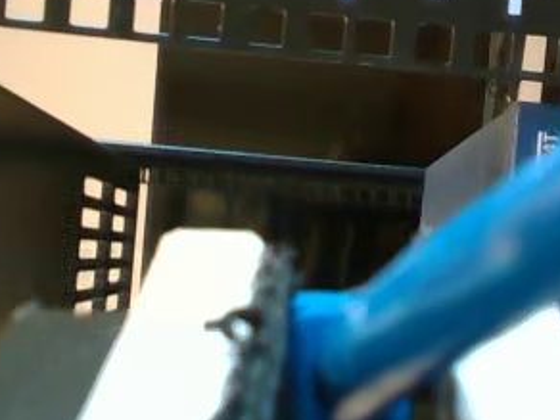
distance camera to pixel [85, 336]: 91 millimetres
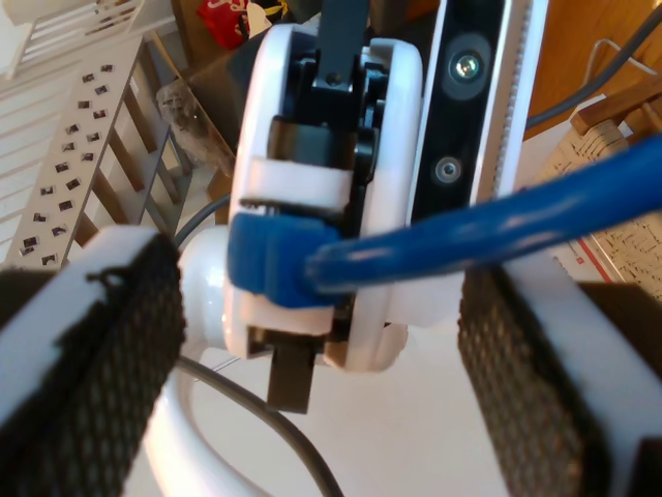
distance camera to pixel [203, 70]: 3231 millimetres
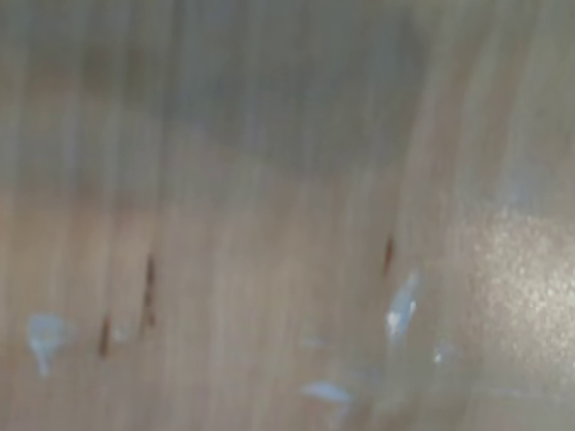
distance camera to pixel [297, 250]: 126 millimetres
